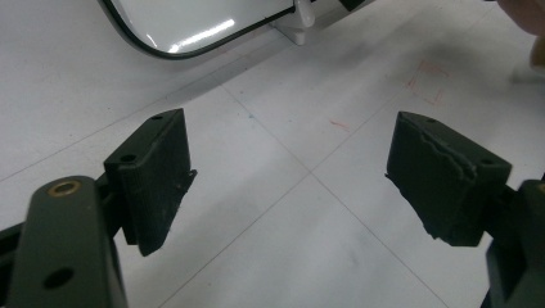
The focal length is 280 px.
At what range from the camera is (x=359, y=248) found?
0.478 ft

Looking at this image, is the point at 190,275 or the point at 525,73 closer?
the point at 190,275

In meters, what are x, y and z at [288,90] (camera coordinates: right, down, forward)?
(0.011, -0.044, 0.191)

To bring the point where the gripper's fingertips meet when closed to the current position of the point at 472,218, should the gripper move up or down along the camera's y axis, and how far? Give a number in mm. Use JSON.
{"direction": "down", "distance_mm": 22}

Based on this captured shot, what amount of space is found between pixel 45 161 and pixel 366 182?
173 millimetres

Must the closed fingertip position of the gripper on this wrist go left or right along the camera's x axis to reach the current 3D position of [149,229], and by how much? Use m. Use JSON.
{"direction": "left", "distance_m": 0.038}

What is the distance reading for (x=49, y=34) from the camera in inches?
7.06

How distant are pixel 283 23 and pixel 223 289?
18.1cm

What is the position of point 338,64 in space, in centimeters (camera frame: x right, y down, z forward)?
(5.0, -6.9, 21.3)

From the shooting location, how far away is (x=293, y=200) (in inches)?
6.01

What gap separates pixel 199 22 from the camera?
0.15 metres

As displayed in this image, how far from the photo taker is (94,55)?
6.98 inches

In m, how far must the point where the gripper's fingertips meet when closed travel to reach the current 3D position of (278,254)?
0.06

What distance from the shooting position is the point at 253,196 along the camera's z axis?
15.0 cm

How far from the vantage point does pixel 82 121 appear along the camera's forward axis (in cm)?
15.4

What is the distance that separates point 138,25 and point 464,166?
0.486 feet

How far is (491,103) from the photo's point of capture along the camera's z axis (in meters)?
0.22

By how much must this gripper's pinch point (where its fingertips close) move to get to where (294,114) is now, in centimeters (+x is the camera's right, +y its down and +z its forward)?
(1.0, -2.1, 7.4)

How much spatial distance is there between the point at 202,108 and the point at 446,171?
0.14 metres

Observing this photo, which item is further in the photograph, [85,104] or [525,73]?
[525,73]

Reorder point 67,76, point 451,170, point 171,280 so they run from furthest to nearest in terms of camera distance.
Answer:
1. point 67,76
2. point 171,280
3. point 451,170

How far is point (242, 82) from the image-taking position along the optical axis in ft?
0.61

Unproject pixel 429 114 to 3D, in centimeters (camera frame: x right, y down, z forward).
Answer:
(11.5, -2.9, 20.4)

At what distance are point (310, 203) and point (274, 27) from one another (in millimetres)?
146

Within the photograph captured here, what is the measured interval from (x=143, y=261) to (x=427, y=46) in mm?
271

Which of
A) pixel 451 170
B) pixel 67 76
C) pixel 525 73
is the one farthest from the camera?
pixel 525 73

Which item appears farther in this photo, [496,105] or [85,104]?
[496,105]
